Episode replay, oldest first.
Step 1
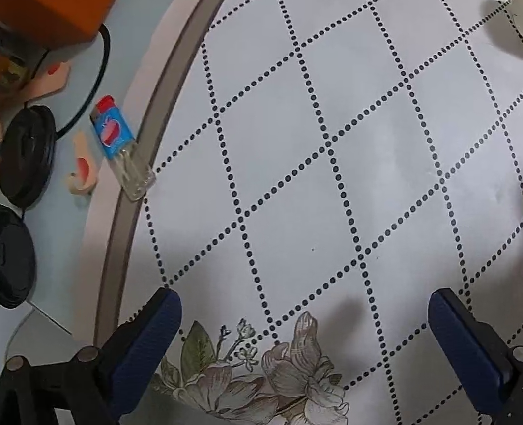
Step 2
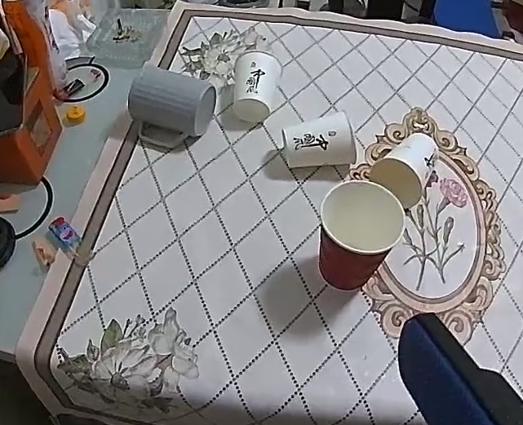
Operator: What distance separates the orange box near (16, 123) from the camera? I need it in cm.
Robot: Around 55.0 centimeters
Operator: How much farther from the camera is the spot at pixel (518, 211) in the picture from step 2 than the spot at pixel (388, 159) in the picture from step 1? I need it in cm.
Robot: 49.7 centimeters
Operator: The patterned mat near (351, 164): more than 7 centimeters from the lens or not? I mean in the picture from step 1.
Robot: Yep
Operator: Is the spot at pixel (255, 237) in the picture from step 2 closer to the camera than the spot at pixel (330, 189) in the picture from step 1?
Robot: Nope
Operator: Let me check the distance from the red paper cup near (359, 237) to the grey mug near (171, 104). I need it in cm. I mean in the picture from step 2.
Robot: Around 32.3 centimeters
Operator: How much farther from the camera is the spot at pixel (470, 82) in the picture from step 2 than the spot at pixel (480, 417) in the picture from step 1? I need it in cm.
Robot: 67.5 centimeters
